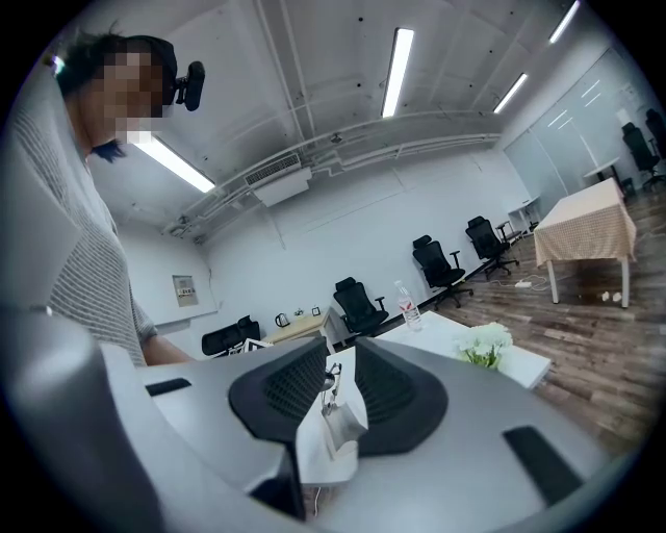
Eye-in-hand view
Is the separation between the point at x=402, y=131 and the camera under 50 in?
no
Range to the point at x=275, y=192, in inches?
96.0 in
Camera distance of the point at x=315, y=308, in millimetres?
2196 mm
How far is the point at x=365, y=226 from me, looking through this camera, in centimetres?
280.8 cm
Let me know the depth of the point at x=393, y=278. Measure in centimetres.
268.7 cm
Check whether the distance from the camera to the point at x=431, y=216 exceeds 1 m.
yes
